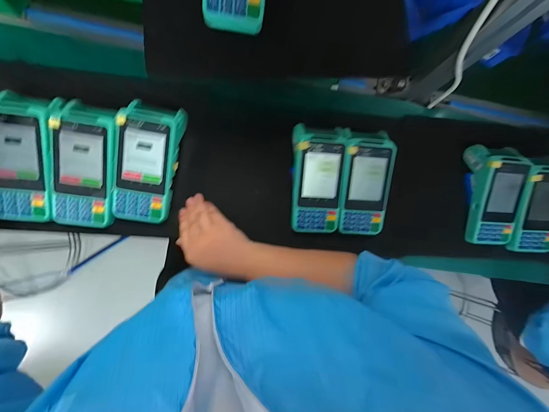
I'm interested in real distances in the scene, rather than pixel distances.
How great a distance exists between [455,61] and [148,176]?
1.491ft

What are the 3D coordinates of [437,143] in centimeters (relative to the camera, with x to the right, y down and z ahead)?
(32.5, -12.4, 49.8)

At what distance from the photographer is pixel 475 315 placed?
1.156 meters

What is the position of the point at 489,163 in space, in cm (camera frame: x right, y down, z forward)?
(35.7, -7.1, 41.6)

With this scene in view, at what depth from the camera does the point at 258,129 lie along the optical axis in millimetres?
492

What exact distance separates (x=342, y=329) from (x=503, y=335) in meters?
0.952

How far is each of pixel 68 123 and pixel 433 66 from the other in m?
0.515

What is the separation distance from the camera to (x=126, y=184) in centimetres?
35.0

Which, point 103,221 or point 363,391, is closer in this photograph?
point 363,391

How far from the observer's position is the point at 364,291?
31.9 cm

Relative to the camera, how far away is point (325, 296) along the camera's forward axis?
0.268 meters

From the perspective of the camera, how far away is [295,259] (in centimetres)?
35.2

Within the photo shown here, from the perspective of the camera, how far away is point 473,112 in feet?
1.471

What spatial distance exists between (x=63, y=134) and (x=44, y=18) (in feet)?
0.814

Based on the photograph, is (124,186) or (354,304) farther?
(124,186)

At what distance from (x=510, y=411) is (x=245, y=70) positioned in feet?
1.757

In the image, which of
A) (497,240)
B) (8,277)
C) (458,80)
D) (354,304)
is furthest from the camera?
(8,277)

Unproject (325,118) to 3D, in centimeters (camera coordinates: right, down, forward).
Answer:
(9.8, -16.9, 48.1)

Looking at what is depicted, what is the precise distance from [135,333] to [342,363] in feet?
0.620

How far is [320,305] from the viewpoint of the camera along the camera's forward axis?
0.258 meters

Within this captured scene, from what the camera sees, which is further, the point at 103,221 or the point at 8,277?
the point at 8,277

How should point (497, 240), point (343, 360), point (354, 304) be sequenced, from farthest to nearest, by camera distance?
1. point (497, 240)
2. point (354, 304)
3. point (343, 360)

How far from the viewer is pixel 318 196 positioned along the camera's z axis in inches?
15.13
